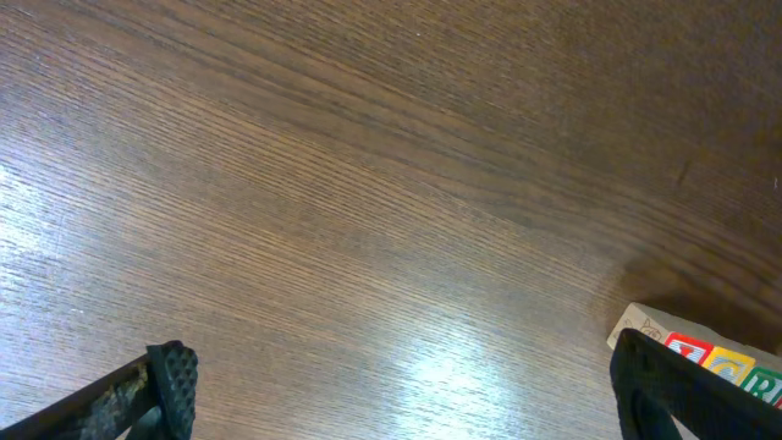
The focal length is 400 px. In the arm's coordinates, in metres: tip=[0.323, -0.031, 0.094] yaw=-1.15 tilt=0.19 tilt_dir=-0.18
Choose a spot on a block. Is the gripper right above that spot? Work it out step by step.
Block: pixel (726, 362)
Where the gripper would land: (366, 226)
Gap right in the picture ≈ 0.191 m
Gap up in the picture ≈ -0.072 m
Picture right, in the arm's axes = (cos(yaw), sin(yaw)) = (cos(-1.15), sin(-1.15)) = (0.408, -0.913)
Picture up, in the arm's axes = (-sin(yaw), cos(yaw)) = (0.913, 0.408)
Move = gap right * picture right + gap up * picture up = 0.191 * (0.408, -0.913) + (-0.072) * (0.913, 0.408) = (0.012, -0.204) m
New position = tip + move = (0.323, -0.031) + (0.012, -0.204) = (0.335, -0.235) m
Length of the move = sqrt(0.012^2 + (-0.204)^2) = 0.204 m
Lined up (within 0.02 m)? 0.204 >= 0.02, so no
